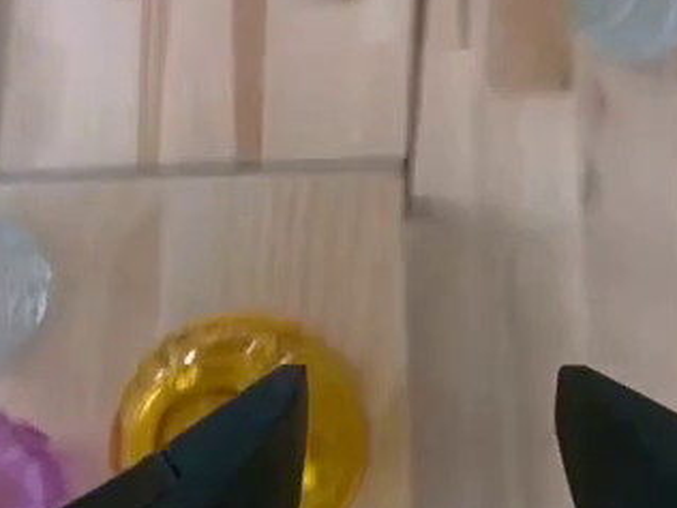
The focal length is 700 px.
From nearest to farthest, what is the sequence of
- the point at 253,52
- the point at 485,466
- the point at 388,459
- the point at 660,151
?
the point at 388,459, the point at 485,466, the point at 660,151, the point at 253,52

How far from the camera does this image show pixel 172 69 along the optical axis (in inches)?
12.29

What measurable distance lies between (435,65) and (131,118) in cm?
13.4

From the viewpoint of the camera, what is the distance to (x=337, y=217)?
245 millimetres

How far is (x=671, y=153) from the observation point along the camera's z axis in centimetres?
28.5

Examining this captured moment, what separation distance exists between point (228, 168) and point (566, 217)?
144 mm

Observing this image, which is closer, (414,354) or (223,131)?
(414,354)

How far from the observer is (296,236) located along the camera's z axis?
245 mm

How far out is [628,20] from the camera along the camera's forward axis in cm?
29.9

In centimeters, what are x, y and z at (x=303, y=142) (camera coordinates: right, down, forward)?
(-1.5, -4.7, 30.0)

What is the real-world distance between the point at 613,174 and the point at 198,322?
17.9 cm

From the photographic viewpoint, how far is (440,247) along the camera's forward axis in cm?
28.6

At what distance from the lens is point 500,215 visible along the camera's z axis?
0.286 metres

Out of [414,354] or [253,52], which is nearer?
[414,354]

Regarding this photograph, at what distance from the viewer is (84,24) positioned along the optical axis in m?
0.320

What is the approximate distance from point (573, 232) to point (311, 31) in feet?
0.471

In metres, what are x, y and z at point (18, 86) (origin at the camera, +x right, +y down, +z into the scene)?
(-0.141, -0.073, 0.316)
